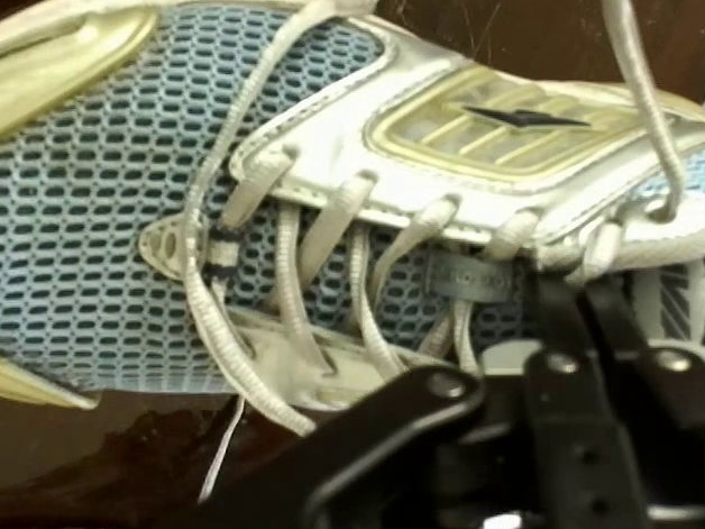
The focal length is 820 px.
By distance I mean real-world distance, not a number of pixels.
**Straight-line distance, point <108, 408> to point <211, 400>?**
Roughly 5.1cm

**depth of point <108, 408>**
Roughly 42.6cm

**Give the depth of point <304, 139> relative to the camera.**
Roughly 17.6cm

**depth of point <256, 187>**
Roughly 17.2cm

